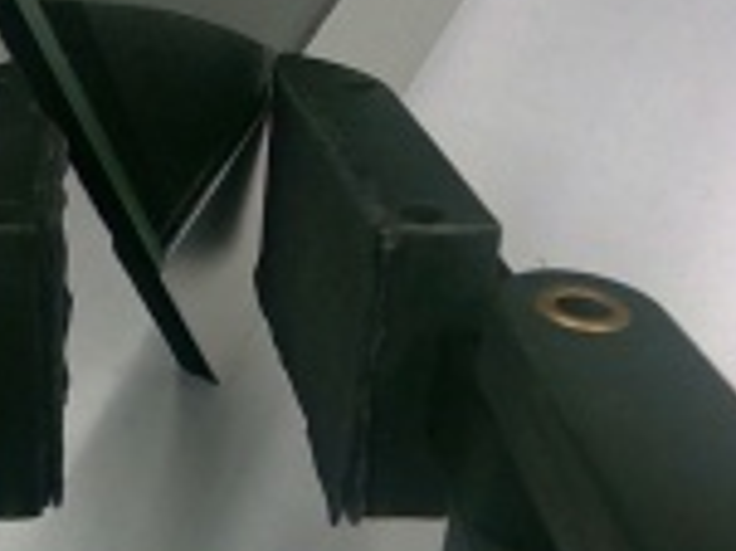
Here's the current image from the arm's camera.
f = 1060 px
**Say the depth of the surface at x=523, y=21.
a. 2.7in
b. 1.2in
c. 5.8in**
c.

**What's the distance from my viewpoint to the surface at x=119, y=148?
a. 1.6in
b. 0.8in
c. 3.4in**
c.

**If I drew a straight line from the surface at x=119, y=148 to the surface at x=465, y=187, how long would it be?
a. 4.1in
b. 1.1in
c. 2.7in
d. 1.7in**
b.

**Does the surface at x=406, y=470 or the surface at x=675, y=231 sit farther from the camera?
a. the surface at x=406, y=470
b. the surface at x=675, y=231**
b.

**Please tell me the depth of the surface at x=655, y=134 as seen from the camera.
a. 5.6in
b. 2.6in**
a.

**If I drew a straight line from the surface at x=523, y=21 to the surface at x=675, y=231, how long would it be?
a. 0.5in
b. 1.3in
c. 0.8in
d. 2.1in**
b.

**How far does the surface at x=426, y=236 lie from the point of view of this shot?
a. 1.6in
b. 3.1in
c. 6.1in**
b.

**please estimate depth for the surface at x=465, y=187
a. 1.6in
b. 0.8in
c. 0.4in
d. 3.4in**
d.

